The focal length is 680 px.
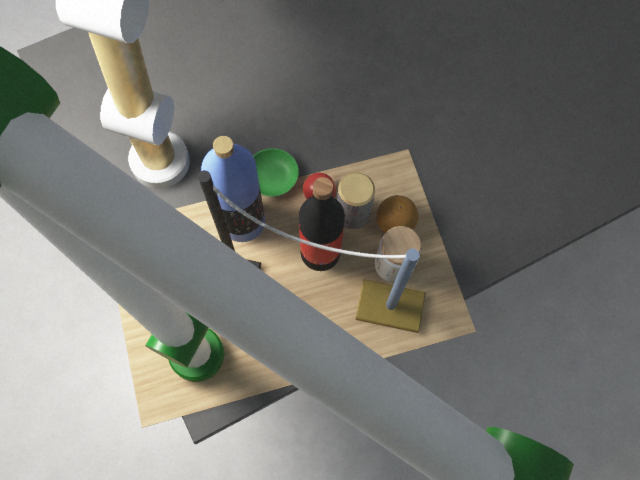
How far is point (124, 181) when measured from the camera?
1.526 ft

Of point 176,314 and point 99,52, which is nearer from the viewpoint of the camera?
point 176,314

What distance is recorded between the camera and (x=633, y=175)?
1362 millimetres

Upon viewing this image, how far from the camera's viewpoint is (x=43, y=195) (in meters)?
0.449

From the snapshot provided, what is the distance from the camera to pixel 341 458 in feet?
6.113

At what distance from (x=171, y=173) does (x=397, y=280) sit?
1.666 ft

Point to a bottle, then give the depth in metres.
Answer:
[321, 226], 1.090 metres

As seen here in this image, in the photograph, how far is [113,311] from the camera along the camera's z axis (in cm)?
199.7

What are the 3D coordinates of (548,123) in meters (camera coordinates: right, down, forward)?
(0.471, -0.240, 1.401)

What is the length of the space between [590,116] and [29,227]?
161.5cm

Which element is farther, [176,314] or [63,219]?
[176,314]

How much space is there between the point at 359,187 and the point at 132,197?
0.776m

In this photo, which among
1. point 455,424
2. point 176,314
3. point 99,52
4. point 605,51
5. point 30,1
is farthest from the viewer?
point 30,1

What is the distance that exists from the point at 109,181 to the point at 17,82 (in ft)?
0.278

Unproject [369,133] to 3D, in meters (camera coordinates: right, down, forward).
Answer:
(0.101, -0.217, 1.388)

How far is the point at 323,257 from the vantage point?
1.207 metres

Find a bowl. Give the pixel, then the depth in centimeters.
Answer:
(275, 171), 134.9 centimeters

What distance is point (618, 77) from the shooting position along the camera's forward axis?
1441 mm

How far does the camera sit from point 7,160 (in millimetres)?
441
